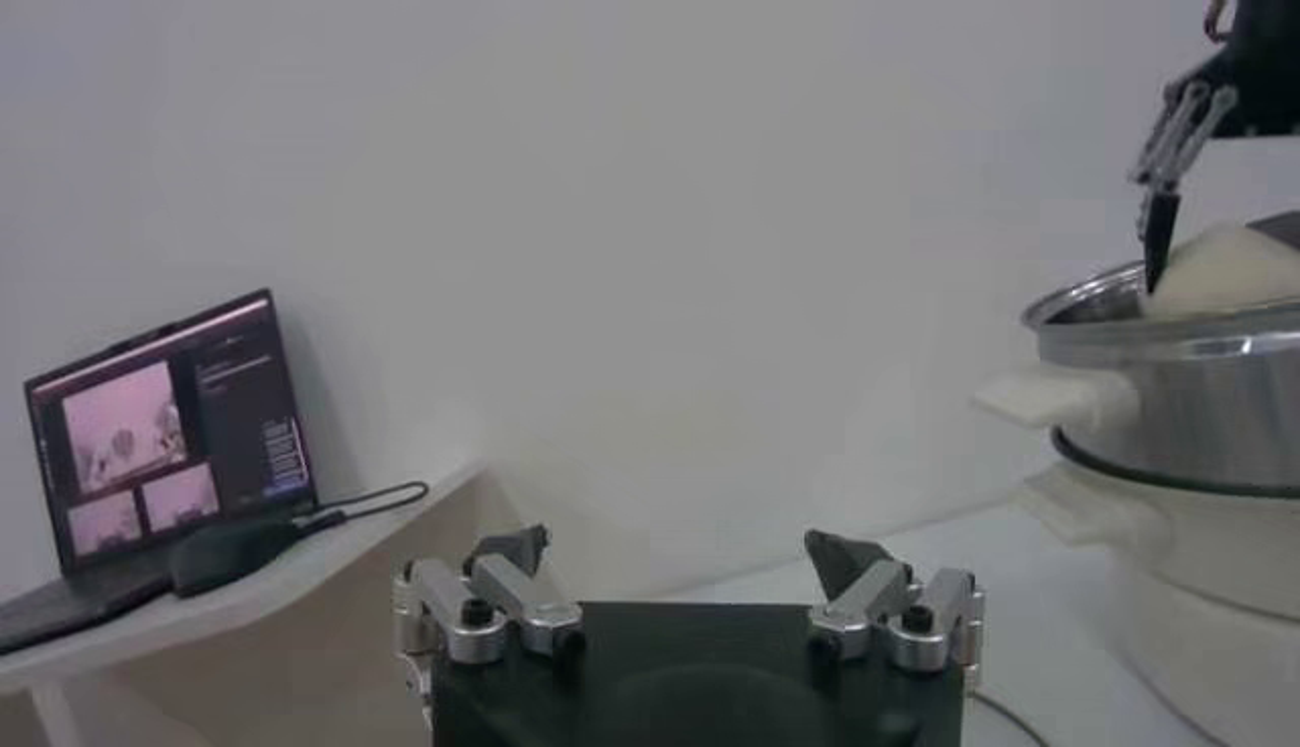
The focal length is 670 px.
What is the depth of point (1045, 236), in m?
0.633
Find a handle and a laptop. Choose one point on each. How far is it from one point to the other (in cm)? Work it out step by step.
Handle: at (1045, 394), depth ~ 31.3 cm
Laptop: at (165, 419), depth ~ 76.6 cm
Difference in the image plane ~ 75.1 cm
Depth difference = 76.6 - 31.3 = 45.3 cm
Distance = sqrt(difference in the image plane**2 + depth difference**2) = sqrt(75.1**2 + 45.3**2) = 87.7 cm
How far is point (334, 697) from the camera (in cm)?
81.4
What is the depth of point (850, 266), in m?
0.665
